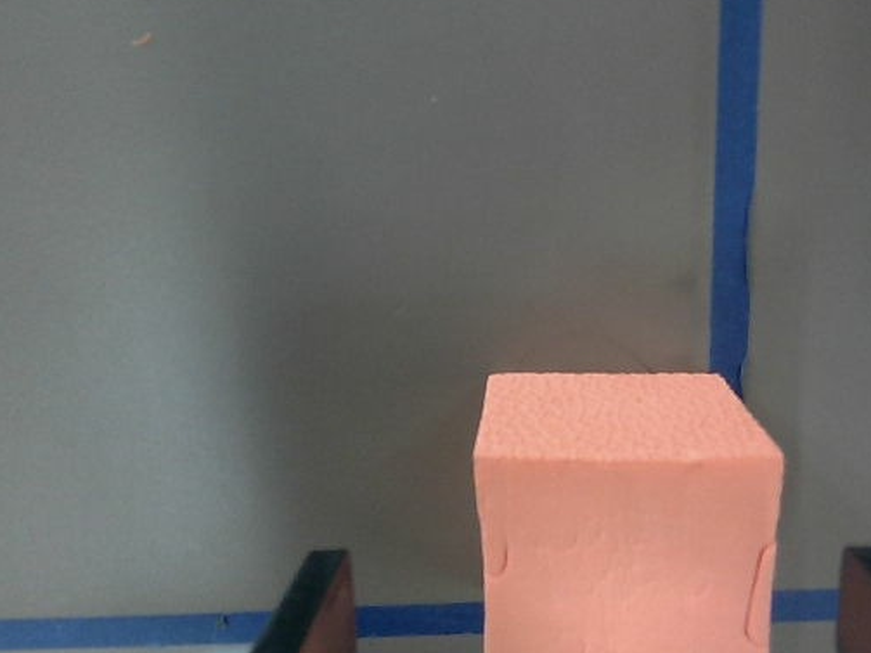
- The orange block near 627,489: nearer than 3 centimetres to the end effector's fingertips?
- yes
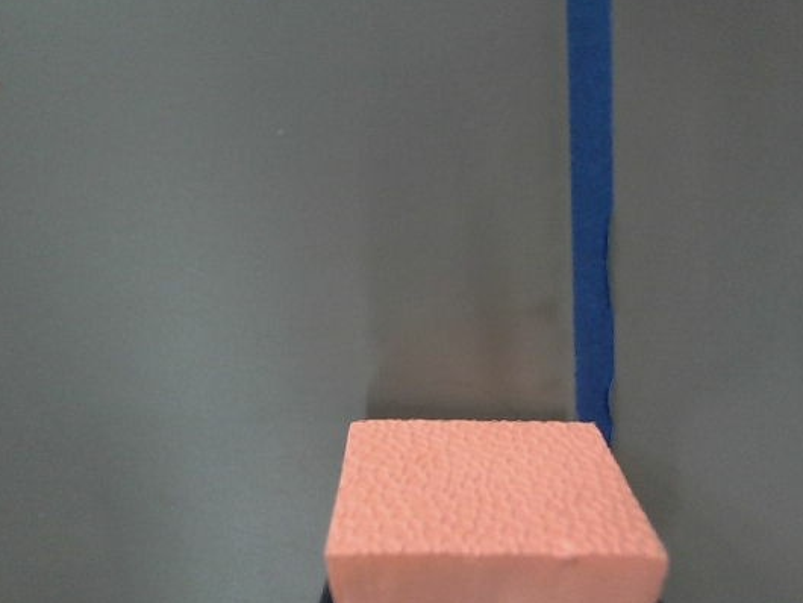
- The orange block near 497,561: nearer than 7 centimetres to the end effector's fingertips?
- yes
